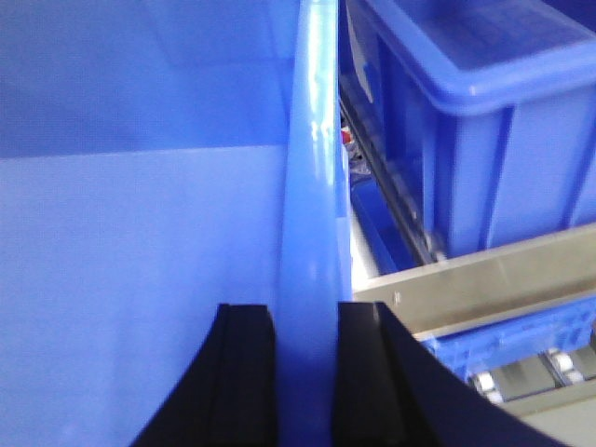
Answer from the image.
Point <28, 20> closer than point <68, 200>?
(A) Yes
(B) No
(A)
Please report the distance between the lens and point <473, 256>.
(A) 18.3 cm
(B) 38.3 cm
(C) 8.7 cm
(B)
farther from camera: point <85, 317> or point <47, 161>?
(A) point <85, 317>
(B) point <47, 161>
(B)
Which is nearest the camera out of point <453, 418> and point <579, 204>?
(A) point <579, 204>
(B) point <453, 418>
(B)
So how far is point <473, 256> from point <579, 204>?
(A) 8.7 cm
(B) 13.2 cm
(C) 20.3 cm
(A)
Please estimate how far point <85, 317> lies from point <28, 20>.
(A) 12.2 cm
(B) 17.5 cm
(B)
